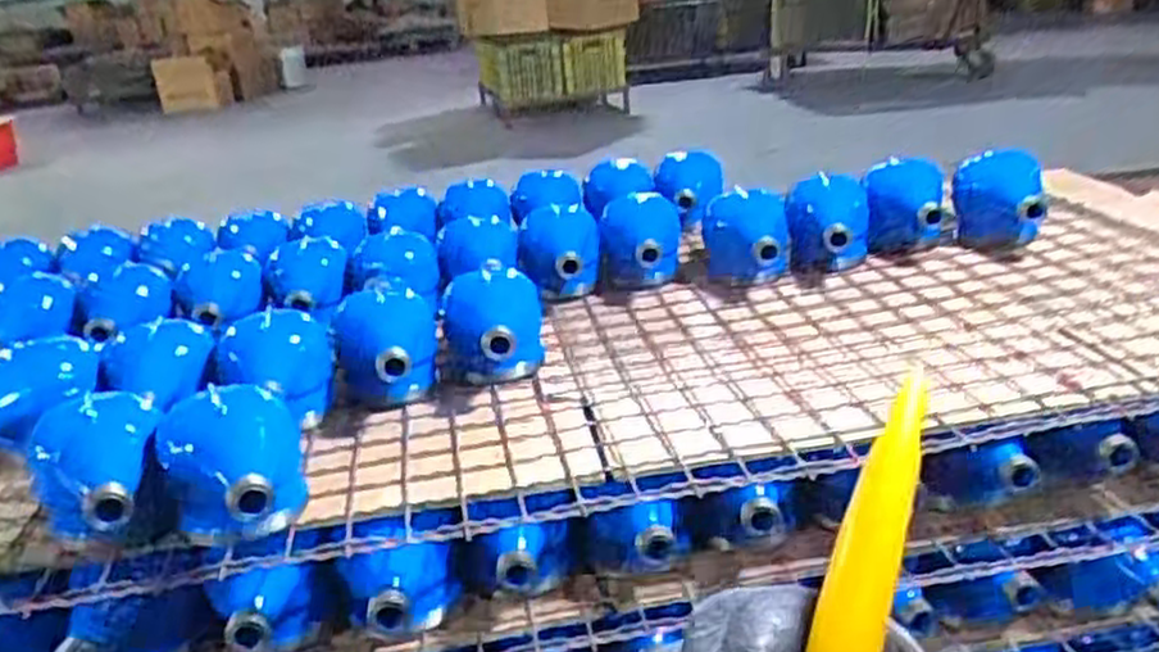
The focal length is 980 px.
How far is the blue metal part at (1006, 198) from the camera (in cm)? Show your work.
Edge pixels: (999, 149), (999, 249)
Physical size ≈ 10.4 cm
Apparent size = 249 − 149 = 100 px
Depth = focal length × physical size ÷ apparent size = 980 × 10.4 ÷ 100 = 101.9 cm
